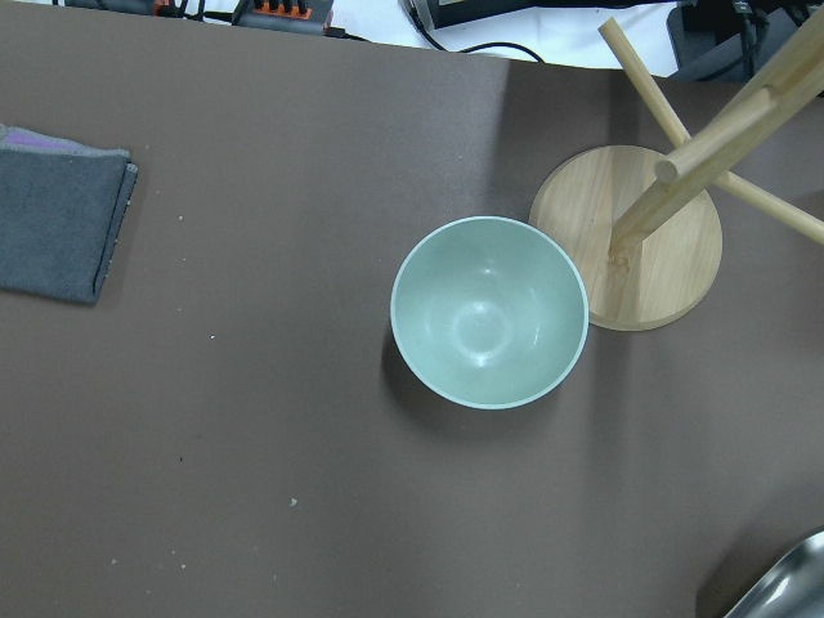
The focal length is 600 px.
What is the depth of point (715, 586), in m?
0.421
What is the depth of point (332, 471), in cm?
43.8
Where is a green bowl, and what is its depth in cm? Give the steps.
Location: (491, 309)
Endpoints: (419, 243), (559, 383)
Apparent span = √((559 - 419)² + (383 - 243)²) = 198 px
Real span ≈ 13.5 cm
Depth = focal length · real span / apparent span = 600 · 13.5 / 198 = 40.9 cm
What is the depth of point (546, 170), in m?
0.489
